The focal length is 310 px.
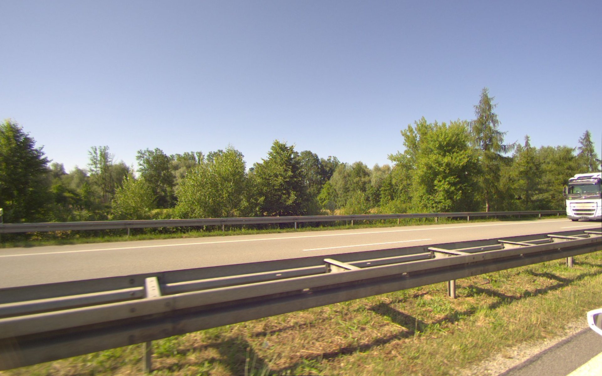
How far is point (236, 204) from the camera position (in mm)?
17748

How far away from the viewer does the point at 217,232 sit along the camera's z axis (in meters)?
14.4

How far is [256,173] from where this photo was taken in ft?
64.1

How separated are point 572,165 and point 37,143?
54.3m

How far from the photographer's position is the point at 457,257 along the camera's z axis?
3950 millimetres

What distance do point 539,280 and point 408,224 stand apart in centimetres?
1388

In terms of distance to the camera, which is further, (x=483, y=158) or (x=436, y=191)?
(x=483, y=158)

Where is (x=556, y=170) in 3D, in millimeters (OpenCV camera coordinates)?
(33906, -2524, 41317)

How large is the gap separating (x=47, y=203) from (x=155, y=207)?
480cm

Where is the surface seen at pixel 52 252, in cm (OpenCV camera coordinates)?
(-723, 173, 890)

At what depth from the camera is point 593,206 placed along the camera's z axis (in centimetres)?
2533

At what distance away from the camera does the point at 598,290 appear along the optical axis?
4.76 meters

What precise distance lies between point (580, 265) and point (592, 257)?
3.93 feet

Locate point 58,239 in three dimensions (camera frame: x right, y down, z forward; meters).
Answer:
(-9.10, 1.75, 11.49)

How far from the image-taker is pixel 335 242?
422 inches

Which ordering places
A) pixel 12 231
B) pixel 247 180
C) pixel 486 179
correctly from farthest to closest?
pixel 486 179, pixel 247 180, pixel 12 231

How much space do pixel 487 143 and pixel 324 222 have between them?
2211cm

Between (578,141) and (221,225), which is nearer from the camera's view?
(221,225)

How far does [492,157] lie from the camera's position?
109 feet

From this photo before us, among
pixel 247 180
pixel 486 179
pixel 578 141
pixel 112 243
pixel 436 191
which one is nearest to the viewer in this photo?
pixel 112 243

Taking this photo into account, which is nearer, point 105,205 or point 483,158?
point 105,205

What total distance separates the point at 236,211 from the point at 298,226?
3776 millimetres

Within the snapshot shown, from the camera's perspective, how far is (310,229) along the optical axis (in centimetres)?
1627
